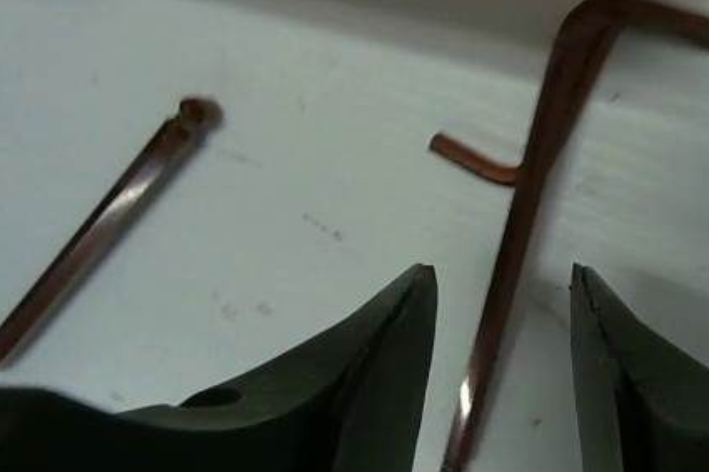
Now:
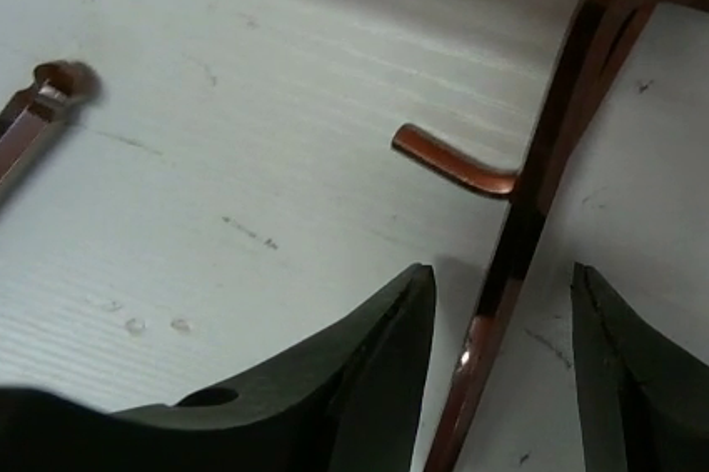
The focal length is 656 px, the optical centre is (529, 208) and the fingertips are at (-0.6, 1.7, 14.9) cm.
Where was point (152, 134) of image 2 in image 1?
[256, 151]
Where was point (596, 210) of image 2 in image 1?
[585, 195]
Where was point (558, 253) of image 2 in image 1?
[555, 231]
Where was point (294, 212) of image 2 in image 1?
[356, 208]
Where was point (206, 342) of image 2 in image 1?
[282, 323]
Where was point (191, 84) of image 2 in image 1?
[286, 111]
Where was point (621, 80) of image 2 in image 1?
[596, 92]
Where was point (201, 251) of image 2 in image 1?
[284, 244]
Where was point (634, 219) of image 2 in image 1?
[613, 200]
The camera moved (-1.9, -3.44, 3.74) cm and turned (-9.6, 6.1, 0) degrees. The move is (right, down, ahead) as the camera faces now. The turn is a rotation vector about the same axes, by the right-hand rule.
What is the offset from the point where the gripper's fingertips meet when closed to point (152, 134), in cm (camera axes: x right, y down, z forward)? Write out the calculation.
Match in image 1: (256, 151)
Lens distortion: small
With the camera's turn undone = (256, 151) rotated by (9.6, -6.1, 0) degrees = (160, 31)
Parallax in y = 31 − 134 = -103 px
Pixels from centre = 31 − 208 = -177 px
Depth = (focal length × move down − pixels from centre × move ahead) / parallax = (656 × (-3.44) − (-177) × 3.74) / (-103) = (-2256.64 − (-661.98)) / (-103) = -1594.66 / (-103) = 15.5 cm
Right of the camera = (x − centre x) × depth / focal length = (152 − 529) × 15.5 / 656 = -8.9 cm
Down from the camera = (y − centre y) × depth / focal length = (134 − 208) × 15.5 / 656 = -1.7 cm
From the fingertips = (right, down, depth) − fingertips = (-8.9, -1.7, 15.5) − (-0.6, 1.7, 14.9) = (-8.3, -3.4, 0.6) cm
Between the fingers? no
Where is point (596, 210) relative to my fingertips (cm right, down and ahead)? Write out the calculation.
Match in image 1: (585, 195)
Lens distortion: small
With the camera's turn undone = (585, 195) rotated by (9.6, -6.1, 0) degrees = (515, 84)
Parallax in y = 84 − 210 = -126 px
Pixels from centre = 84 − 208 = -124 px
Depth = (focal length × move down − pixels from centre × move ahead) / parallax = (656 × (-3.44) − (-124) × 3.74) / (-126) = (-2256.64 − (-463.76)) / (-126) = -1792.88 / (-126) = 14.2 cm
Right of the camera = (x − centre x) × depth / focal length = (596 − 529) × 14.2 / 656 = 1.5 cm
Down from the camera = (y − centre y) × depth / focal length = (210 − 208) × 14.2 / 656 = 0.0 cm
From the fingertips = (right, down, depth) − fingertips = (1.5, 0.0, 14.2) − (-0.6, 1.7, 14.9) = (2.1, -1.7, -0.7) cm
Between the fingers? maybe
